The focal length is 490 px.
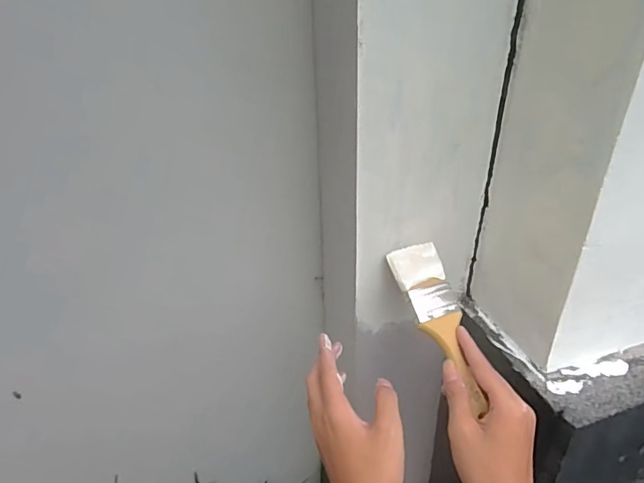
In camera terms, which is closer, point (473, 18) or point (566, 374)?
point (473, 18)

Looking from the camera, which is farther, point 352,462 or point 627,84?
point 352,462

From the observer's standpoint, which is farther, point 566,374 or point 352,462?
point 566,374

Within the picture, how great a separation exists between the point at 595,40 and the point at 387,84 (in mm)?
152

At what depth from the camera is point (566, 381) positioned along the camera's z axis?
0.461 meters

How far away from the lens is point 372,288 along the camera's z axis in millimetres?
511

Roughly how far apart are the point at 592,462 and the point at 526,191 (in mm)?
260

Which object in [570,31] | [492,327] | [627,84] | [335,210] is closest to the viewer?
[627,84]

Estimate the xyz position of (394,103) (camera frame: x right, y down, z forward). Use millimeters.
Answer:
(62, -117, 413)

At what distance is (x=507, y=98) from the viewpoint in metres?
0.443

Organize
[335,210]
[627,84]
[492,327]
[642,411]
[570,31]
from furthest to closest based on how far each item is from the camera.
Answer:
[335,210] > [492,327] > [642,411] > [570,31] > [627,84]

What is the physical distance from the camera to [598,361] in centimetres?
48.2

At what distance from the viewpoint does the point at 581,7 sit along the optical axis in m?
0.351

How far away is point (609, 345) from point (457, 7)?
353 millimetres

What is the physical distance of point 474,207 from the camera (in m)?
0.502

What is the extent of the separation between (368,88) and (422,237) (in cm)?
17.1

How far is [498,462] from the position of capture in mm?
379

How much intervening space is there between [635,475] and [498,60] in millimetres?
453

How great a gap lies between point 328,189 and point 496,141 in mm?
195

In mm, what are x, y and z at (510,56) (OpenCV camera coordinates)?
(164, -160, 421)

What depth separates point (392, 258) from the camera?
484mm

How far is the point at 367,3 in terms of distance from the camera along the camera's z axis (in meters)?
0.367

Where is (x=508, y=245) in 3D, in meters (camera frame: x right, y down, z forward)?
(0.188, 0.004, 0.488)
